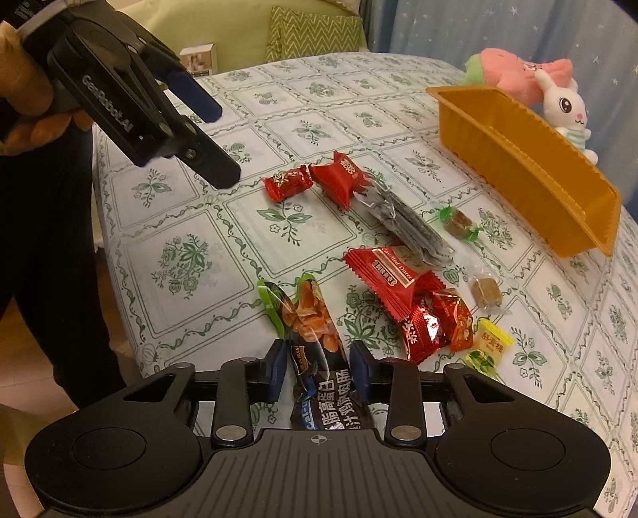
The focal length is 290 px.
From the grey packet at (x=402, y=223) to the spot at (x=156, y=426) it is 19.2 centimetres.
Along the camera's viewing axis, the grey packet at (x=402, y=223) is 20.4 centimetres out.
The spot at (x=297, y=293) lies at a distance from the spot at (x=388, y=165) of about 18.3 centimetres.
Comparing the spot at (x=448, y=36) and the spot at (x=388, y=165), the smaller distance from the camera belongs to the spot at (x=388, y=165).
The camera sees the spot at (x=297, y=293) at a depth of 18.4 centimetres.
